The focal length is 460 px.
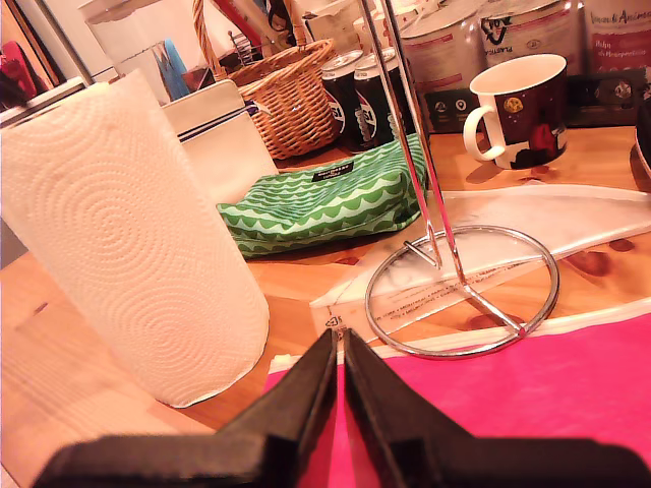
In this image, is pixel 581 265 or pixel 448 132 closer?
pixel 581 265

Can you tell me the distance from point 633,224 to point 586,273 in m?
0.056

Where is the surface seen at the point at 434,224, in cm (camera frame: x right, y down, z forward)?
(9.3, -2.0, 41.8)

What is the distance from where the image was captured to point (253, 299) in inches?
13.96

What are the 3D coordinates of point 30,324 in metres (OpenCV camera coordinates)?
(-0.365, 0.094, 0.557)

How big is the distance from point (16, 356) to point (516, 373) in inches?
20.16

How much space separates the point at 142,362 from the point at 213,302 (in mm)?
64

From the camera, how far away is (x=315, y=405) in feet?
0.288

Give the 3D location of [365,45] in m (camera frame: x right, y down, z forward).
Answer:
(0.050, -0.304, 0.698)

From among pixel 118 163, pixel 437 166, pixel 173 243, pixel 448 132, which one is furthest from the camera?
pixel 448 132

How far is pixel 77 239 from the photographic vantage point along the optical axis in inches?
10.46

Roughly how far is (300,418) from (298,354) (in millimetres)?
267

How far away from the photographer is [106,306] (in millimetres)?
292

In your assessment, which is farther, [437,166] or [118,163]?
[437,166]

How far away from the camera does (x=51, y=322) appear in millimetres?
539

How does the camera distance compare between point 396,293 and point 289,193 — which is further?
point 289,193

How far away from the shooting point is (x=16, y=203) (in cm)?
24.8

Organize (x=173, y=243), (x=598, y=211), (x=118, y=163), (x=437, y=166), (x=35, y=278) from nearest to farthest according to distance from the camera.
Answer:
(x=118, y=163) < (x=173, y=243) < (x=598, y=211) < (x=437, y=166) < (x=35, y=278)

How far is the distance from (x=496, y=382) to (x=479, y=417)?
2.4 cm

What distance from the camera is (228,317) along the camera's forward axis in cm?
32.8

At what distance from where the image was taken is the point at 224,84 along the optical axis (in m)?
0.556

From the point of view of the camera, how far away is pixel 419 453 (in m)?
0.057

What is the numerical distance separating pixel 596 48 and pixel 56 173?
44.4cm
